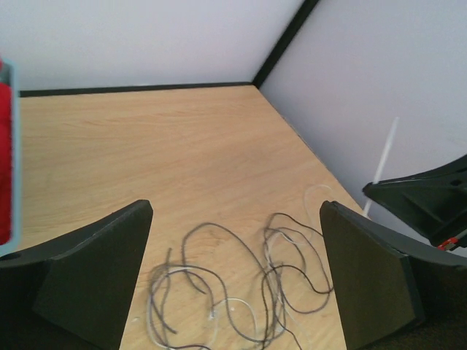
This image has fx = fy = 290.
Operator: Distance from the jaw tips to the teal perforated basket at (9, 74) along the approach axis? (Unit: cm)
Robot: Approx. 27.7 cm.
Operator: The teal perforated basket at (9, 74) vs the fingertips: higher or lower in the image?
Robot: In the image, the teal perforated basket at (9, 74) appears higher than the fingertips.
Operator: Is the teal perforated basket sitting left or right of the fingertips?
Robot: I'd say left.
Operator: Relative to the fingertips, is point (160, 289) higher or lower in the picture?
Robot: Point (160, 289) is lower in the picture.
